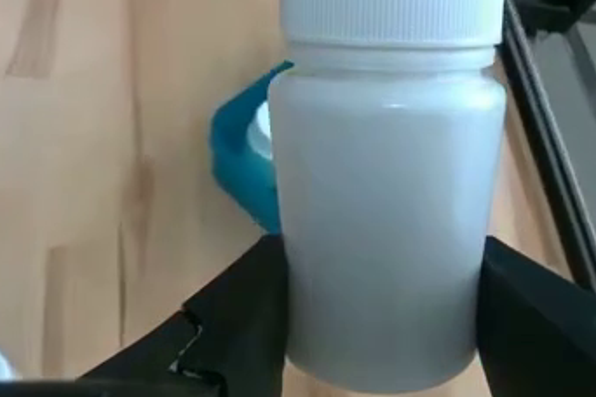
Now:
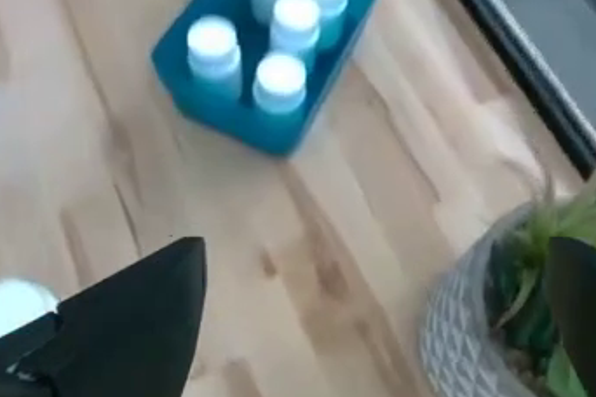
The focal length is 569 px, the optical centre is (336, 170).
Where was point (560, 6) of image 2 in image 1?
[583, 145]
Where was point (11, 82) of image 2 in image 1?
[45, 84]
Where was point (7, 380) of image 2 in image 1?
on the gripper
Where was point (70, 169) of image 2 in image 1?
[76, 205]
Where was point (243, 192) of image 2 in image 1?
hidden
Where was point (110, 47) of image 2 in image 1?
[164, 81]
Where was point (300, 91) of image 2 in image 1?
hidden
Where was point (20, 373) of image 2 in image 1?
on the gripper
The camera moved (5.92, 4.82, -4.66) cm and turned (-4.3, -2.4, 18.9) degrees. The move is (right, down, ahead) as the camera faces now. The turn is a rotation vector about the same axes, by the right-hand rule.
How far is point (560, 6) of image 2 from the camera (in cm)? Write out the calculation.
In image 1: (583, 145)
Lens distortion: small
Without the rotation = (583, 145) rotated by (4.3, 2.4, -18.9) degrees = (585, 17)
Parallax in x = 585 - 560 = 25 px
Pixels from centre = 585 - 336 = 249 px
Depth = (focal length * move right - pixels from centre * move ahead) / parallax = (569 * 5.92 - 249 * (-4.66)) / 25 = (3368.48 - (-1160.34)) / 25 = 4528.82 / 25 = 181.2 cm
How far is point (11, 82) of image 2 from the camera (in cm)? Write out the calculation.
In image 1: (45, 84)
Lens distortion: small
Without the rotation = (45, 84) rotated by (4.3, 2.4, -18.9) degrees = (53, 137)
Parallax in y = 137 - 82 = 55 px
Pixels from centre = 137 - 170 = -33 px
Depth = (focal length * move down - pixels from centre * move ahead) / parallax = (569 * 4.82 - (-33) * (-4.66)) / 55 = (2742.58 - 153.78) / 55 = 2588.8 / 55 = 47.1 cm
